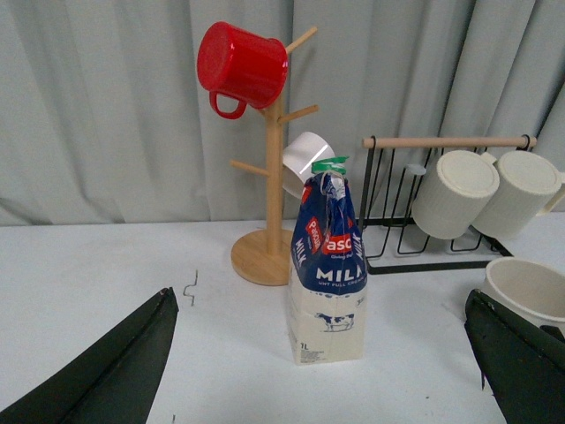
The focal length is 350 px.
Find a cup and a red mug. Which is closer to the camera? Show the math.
Cup: pixel (457, 187), depth ~ 41.2 cm
Red mug: pixel (242, 65), depth ~ 33.1 cm
Depths: 33.1 < 41.2
Closer to the camera: red mug
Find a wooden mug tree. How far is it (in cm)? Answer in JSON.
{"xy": [261, 252], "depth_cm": 52.2}
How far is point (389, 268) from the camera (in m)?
0.50
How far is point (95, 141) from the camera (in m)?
0.51
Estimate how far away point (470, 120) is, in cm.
53.0
